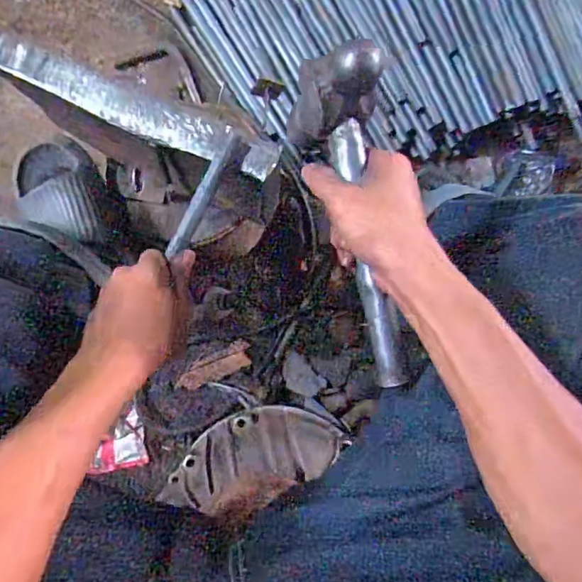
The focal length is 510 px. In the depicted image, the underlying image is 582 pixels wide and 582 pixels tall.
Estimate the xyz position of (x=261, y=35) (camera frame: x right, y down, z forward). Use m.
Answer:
(-0.049, -0.424, 0.850)

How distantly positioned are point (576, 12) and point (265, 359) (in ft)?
2.355

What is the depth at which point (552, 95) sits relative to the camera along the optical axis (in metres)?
0.766

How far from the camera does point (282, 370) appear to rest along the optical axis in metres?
0.827

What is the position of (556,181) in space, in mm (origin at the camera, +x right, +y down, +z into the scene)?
(449, -186, 865)

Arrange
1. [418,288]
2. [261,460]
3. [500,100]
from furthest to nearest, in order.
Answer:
[500,100], [261,460], [418,288]

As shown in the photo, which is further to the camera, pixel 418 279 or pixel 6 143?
pixel 6 143

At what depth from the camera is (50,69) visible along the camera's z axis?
48.5 cm

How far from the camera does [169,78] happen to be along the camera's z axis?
0.836m

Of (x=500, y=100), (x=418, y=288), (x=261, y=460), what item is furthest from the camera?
(x=500, y=100)

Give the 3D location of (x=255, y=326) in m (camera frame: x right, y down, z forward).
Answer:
(-0.058, 0.058, 0.825)

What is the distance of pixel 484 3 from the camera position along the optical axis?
79.2 centimetres

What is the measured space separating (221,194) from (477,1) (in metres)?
0.497

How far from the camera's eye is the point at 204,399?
2.680 feet

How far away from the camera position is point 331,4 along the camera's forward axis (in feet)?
2.778

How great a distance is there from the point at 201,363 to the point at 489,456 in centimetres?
56.6

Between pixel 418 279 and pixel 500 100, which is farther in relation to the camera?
pixel 500 100

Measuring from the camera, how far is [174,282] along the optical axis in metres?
0.431

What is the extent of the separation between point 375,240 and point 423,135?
0.527 m

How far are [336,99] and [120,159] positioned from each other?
0.384 m

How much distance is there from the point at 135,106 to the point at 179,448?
1.731ft

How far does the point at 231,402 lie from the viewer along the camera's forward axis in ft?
2.676

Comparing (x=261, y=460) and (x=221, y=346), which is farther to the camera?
(x=221, y=346)
